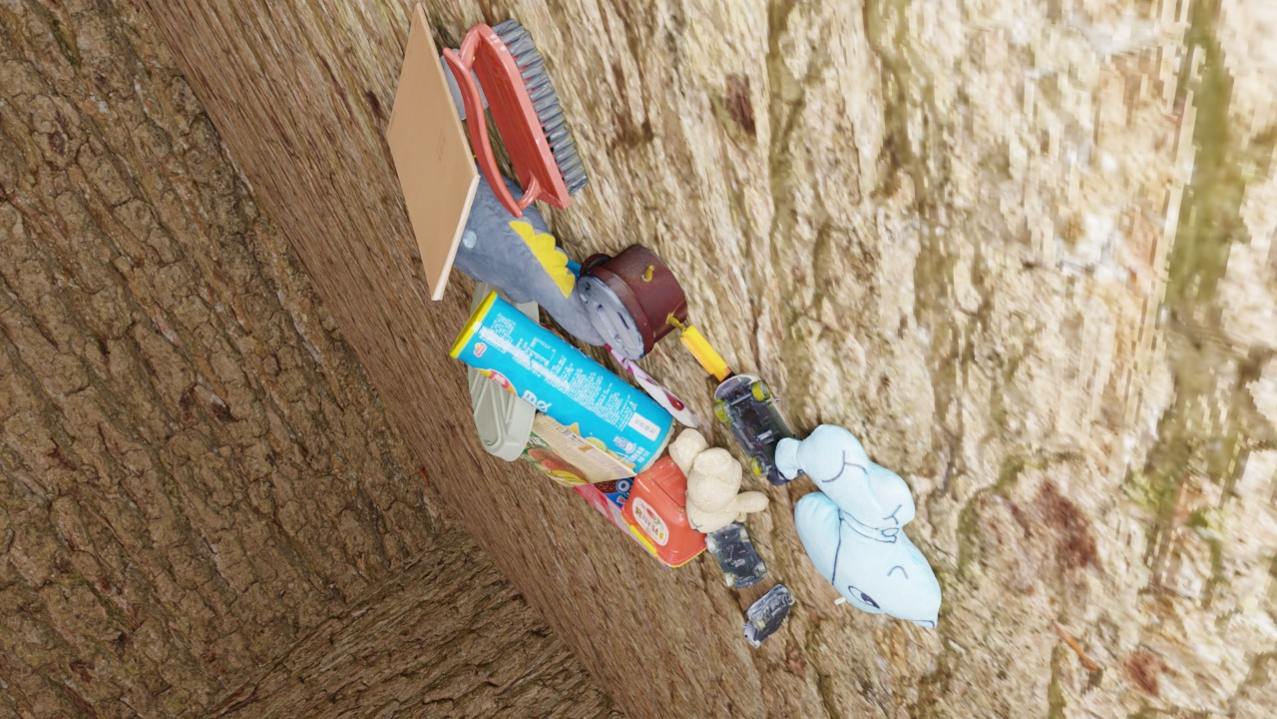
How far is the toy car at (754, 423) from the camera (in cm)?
68.1
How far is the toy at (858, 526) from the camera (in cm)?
64.8
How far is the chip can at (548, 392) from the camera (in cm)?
85.1
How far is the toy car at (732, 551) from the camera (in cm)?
91.3
